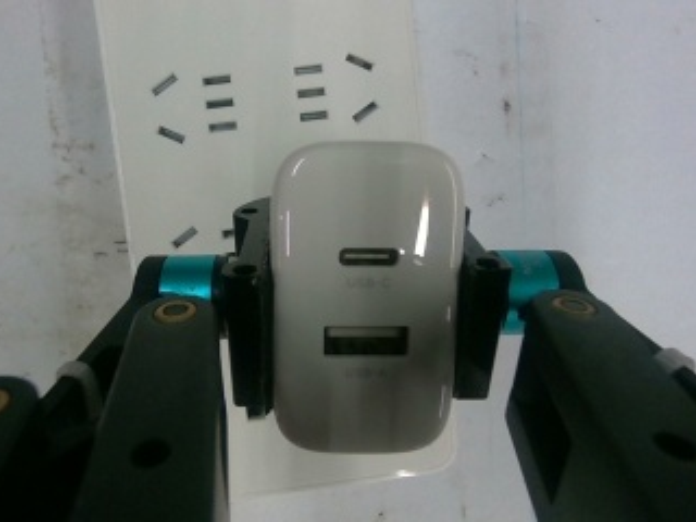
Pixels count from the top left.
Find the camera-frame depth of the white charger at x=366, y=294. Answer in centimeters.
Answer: 6.8 centimeters
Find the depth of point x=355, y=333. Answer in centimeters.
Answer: 6.8 centimeters
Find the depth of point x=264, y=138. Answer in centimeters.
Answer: 12.9 centimeters
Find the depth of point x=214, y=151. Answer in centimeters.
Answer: 12.8 centimeters
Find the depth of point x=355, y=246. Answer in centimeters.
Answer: 6.8 centimeters
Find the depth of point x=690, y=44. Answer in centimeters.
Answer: 17.3 centimeters
